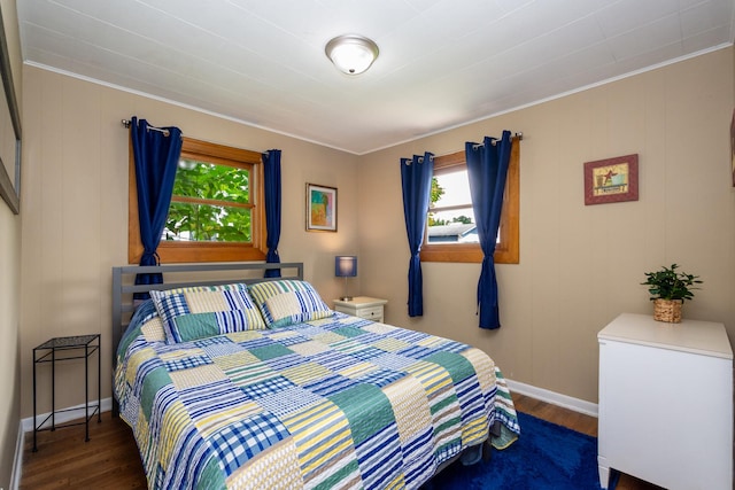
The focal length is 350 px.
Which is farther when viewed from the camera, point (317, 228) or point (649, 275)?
point (317, 228)

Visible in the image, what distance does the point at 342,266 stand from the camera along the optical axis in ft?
12.7

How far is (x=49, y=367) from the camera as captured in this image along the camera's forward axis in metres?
2.41

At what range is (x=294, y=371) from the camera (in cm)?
171

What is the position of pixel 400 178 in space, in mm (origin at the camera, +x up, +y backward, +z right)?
(759, -3963, 373)

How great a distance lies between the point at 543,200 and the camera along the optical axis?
287 centimetres

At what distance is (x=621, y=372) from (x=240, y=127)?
347cm

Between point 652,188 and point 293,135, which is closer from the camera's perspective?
point 652,188

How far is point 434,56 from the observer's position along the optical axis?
2.22 m

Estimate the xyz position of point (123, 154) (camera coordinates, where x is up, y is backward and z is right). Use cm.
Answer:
(70, -270, -189)

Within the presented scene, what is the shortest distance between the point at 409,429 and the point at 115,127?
2.94 m

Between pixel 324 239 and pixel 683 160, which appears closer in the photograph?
pixel 683 160

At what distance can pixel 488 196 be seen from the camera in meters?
3.06

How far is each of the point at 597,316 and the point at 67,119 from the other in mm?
4099

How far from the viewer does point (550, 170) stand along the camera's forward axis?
2.83 m

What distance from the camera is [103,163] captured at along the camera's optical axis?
2.62 meters

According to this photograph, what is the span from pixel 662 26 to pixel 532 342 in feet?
7.47

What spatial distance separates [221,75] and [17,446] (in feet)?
8.49

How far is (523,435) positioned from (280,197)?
2.86 m

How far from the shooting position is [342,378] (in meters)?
1.62

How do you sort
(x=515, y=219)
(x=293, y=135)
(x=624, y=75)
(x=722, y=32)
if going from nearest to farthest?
(x=722, y=32)
(x=624, y=75)
(x=515, y=219)
(x=293, y=135)

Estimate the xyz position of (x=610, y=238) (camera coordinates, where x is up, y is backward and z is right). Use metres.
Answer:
(0.05, -2.54, 1.77)

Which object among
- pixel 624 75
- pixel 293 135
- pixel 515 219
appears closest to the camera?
pixel 624 75
